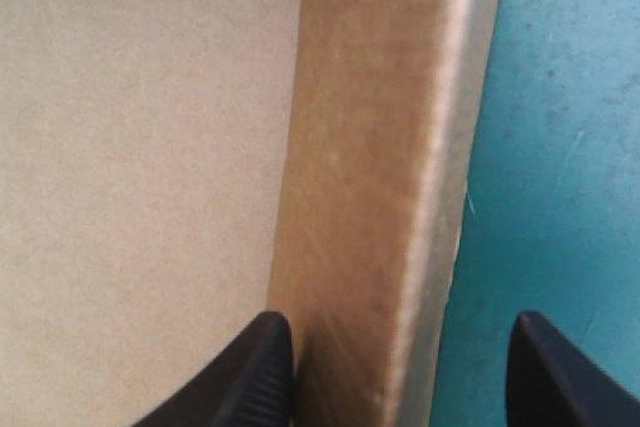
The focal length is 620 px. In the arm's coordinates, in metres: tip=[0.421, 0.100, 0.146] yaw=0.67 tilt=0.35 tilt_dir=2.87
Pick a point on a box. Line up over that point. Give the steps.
Box: pixel (232, 114)
Going straight down, the gripper lands at: (440, 284)
Gap right in the image ≈ -0.066 m
Gap up in the image ≈ 0.050 m
Image right, in the arm's axes = (cos(yaw), sin(yaw)) = (cos(0.67), sin(0.67)) = (0.784, 0.621)
Image up, in the arm's axes = (-sin(yaw), cos(yaw)) = (-0.621, 0.784)
Move = gap right · image right + gap up · image up = -0.066 · (0.784, 0.621) + 0.050 · (-0.621, 0.784) = (-0.083, -0.002) m
Goal = tip + move = (0.421, 0.100) + (-0.083, -0.002) = (0.338, 0.098) m
Length of the move = √((-0.083)² + (-0.002)²) = 0.083 m
Lined up to begin with (within 0.02 m)? 0.083 ≥ 0.02, so no
